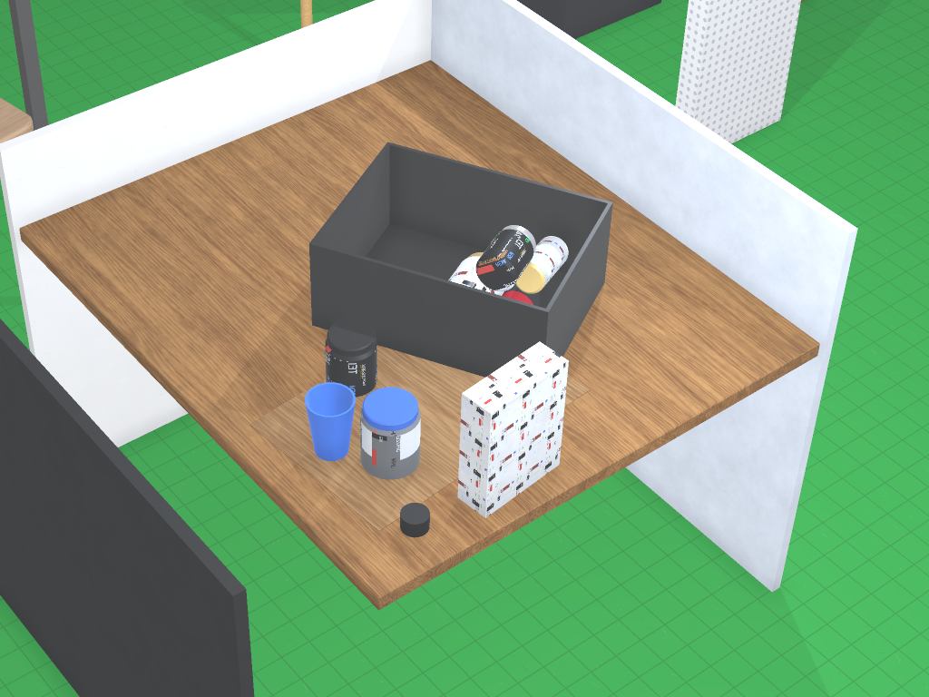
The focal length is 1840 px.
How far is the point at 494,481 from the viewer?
264.9 centimetres

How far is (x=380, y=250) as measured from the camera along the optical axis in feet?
10.283

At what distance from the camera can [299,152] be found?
10.982 ft

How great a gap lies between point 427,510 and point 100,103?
2194mm

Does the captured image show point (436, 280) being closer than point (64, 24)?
Yes

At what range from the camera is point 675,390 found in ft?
9.516

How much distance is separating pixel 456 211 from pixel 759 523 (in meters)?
0.808

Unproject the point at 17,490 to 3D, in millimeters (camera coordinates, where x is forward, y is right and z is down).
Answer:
(2946, -716, 228)

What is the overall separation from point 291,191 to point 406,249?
26.4 cm

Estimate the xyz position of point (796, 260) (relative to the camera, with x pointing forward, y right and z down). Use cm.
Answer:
(295.6, 53.5, -14.2)

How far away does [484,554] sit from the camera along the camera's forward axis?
135.57 inches

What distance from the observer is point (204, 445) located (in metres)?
3.636

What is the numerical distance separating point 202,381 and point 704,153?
2.958ft

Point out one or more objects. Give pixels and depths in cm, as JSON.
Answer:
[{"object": "box", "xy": [512, 428], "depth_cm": 260.8}, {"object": "can", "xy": [542, 264], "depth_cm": 293.3}]

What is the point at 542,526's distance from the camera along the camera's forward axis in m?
3.499

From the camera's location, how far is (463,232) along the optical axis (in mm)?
3138

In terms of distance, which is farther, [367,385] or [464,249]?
[464,249]

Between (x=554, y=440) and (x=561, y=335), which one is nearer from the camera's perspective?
(x=554, y=440)
